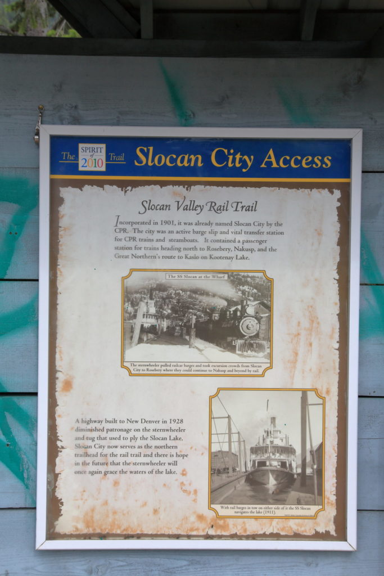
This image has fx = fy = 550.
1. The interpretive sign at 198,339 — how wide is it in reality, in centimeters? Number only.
64.5
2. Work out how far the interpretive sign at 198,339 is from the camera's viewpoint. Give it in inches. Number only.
44.0
